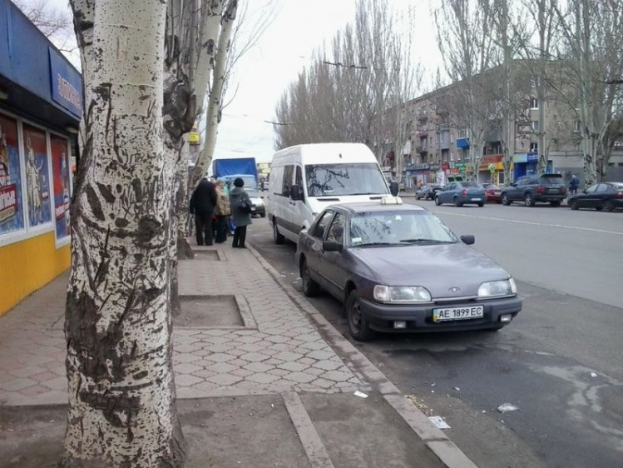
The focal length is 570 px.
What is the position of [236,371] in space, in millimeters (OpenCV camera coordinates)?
(-676, 1243, 5179)

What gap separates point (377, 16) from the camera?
4088 cm

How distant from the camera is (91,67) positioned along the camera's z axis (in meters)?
2.80

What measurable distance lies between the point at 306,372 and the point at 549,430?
6.79 feet

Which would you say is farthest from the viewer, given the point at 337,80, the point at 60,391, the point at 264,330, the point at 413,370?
the point at 337,80

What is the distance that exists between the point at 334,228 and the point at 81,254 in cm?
550

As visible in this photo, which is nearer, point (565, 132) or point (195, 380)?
point (195, 380)

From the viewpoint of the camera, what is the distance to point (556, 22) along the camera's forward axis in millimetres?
30369

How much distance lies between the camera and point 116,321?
274cm

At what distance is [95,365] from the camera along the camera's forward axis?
2788mm

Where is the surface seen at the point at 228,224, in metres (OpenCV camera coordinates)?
(-2.61, -0.30, 17.98)

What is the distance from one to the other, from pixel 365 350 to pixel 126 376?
379 centimetres

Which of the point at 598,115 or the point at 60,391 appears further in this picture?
the point at 598,115

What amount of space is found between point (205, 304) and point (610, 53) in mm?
26677

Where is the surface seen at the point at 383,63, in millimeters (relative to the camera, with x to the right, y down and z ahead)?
(5110, -12148, 40972)

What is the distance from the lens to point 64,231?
10.8 meters

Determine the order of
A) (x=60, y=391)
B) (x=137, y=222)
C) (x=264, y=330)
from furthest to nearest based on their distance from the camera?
(x=264, y=330) → (x=60, y=391) → (x=137, y=222)

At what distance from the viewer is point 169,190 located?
295cm

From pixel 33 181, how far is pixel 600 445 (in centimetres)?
826

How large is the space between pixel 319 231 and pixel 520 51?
2881 centimetres

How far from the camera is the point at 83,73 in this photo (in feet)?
10.5

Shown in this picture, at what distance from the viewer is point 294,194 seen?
12.5 meters

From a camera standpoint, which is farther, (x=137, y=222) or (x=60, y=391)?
(x=60, y=391)
